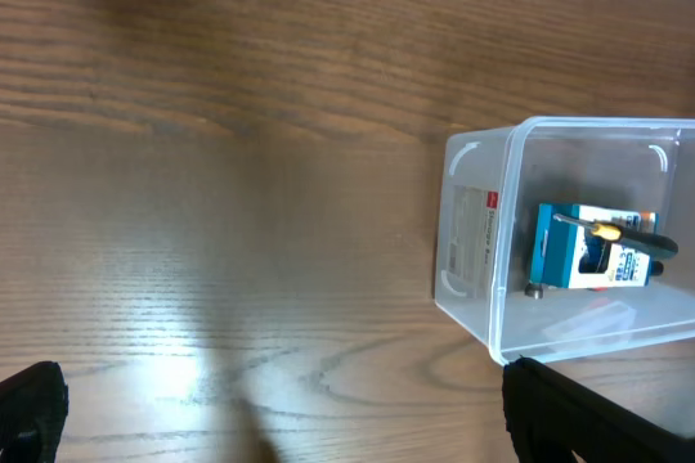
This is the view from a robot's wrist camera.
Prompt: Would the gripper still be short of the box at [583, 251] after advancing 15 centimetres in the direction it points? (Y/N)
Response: Y

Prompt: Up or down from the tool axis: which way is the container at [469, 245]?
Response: It's down.

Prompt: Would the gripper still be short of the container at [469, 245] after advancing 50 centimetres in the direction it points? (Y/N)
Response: N

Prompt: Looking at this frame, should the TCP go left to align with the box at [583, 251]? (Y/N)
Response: N

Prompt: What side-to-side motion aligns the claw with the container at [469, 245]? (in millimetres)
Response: About 137 millimetres right.

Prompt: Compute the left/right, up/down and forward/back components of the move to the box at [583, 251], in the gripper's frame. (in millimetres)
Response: The gripper should go 256 millimetres right, 109 millimetres down and 260 millimetres forward.

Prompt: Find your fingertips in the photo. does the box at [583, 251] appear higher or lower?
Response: The box at [583, 251] is higher in the photo.

